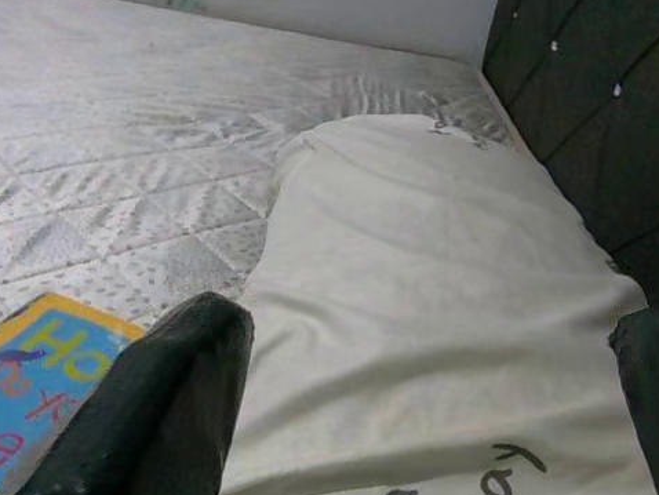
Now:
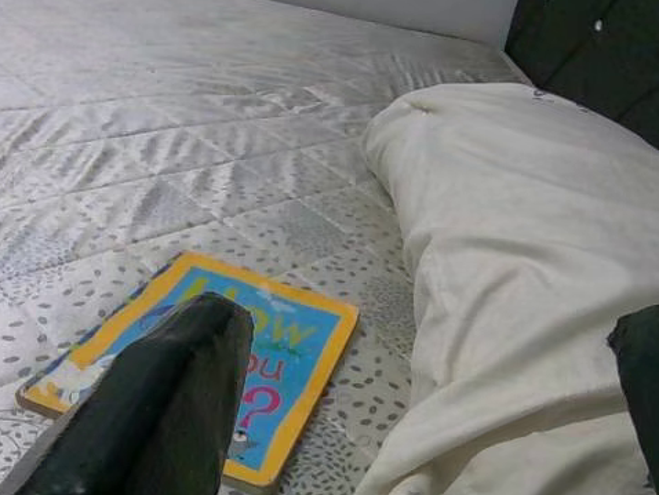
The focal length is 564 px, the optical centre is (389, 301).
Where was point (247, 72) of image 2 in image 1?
[192, 100]
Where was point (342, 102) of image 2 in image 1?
[284, 129]
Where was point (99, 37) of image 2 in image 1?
[51, 70]
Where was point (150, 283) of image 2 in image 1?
[0, 326]
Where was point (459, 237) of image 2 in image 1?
[264, 291]
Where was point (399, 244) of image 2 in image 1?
hidden
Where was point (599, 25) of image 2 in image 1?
[554, 45]
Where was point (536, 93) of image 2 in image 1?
[438, 125]
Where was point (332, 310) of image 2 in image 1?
hidden
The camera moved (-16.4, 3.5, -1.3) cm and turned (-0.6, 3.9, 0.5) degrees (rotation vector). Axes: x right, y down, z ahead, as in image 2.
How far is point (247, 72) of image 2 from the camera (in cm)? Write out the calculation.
Match in image 1: (192, 100)
Lens distortion: small
Without the rotation = (192, 100) rotated by (0.6, -3.9, -0.5) degrees = (145, 90)
Parallax in x = 145 - 247 = -102 px
Pixels from centre = 145 - 389 = -244 px
Depth = (focal length · move right - pixels from centre · move ahead) / parallax = (564 · (-16.4) - (-244) · (-1.3)) / (-102) = (-9249.6 - 317.2) / (-102) = -9566.8 / (-102) = 93.8 cm
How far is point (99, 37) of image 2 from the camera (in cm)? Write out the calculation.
Match in image 1: (51, 70)
Lens distortion: small
Without the rotation = (51, 70) rotated by (0.6, -3.9, -0.5) degrees = (-7, 56)
Parallax in x = -7 - 99 = -106 px
Pixels from centre = -7 - 389 = -396 px
Depth = (focal length · move right - pixels from centre · move ahead) / parallax = (564 · (-16.4) - (-396) · (-1.3)) / (-106) = (-9249.6 - 514.8) / (-106) = -9764.4 / (-106) = 92.1 cm
